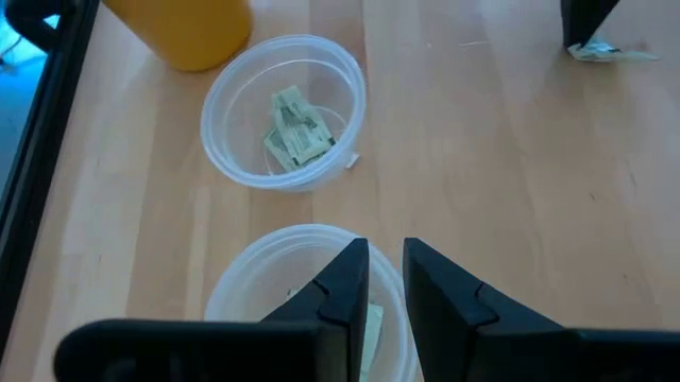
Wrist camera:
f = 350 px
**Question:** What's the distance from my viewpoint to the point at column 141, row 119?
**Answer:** 299 millimetres

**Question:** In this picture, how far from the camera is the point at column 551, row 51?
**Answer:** 242 millimetres

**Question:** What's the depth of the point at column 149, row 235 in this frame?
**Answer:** 259 millimetres

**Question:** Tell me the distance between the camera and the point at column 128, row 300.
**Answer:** 244 millimetres

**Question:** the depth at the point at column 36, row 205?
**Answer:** 286 millimetres

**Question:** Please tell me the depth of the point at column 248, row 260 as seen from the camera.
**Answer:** 183 millimetres

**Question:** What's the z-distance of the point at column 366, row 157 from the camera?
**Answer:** 244 millimetres

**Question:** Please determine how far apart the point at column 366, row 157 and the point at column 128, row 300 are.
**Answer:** 199 millimetres

